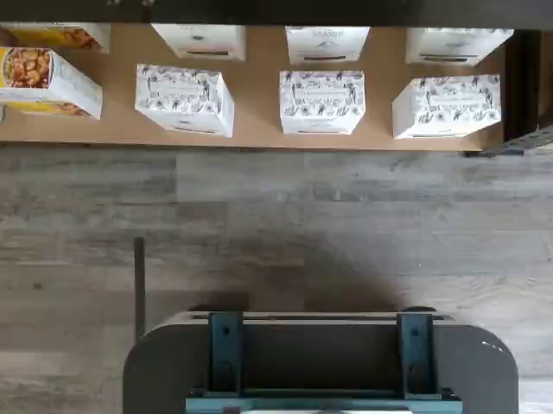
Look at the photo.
From where the picture was taken, the point at (121, 31) is about 925 millimeters away.
From where the picture was taken, the point at (144, 195) is about 998 millimeters away.
From where the picture was taken, the point at (198, 216) is about 996 millimeters away.
From where the picture was taken, the point at (426, 399) is about 627 millimeters away.
From where the picture was taken, the point at (291, 275) is about 995 millimeters away.
